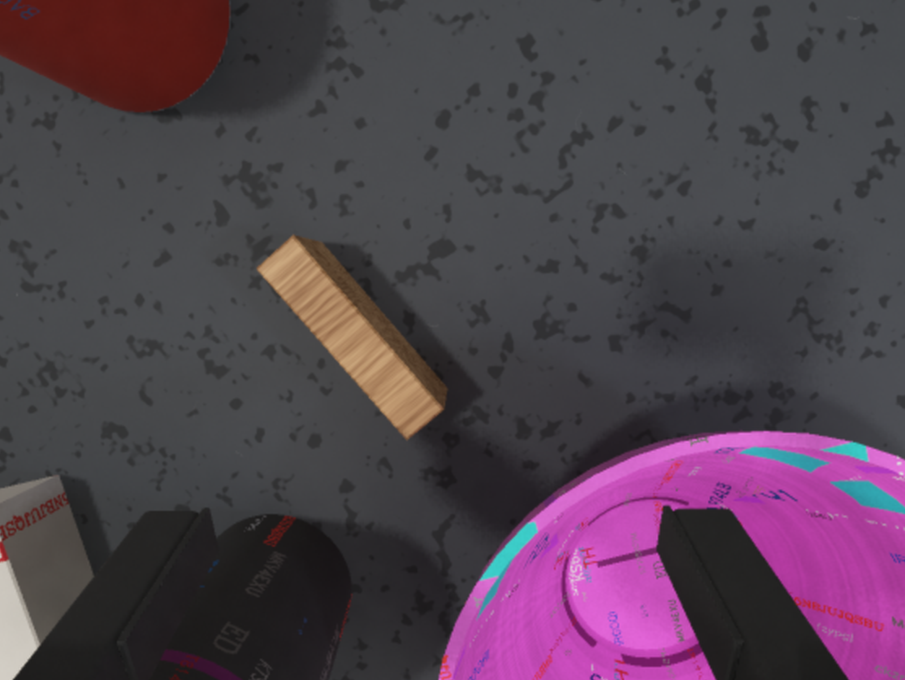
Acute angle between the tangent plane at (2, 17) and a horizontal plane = 90°
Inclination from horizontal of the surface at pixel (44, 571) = 90°
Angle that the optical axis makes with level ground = 84°
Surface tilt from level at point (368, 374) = 0°
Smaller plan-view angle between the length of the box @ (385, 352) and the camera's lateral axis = 50°
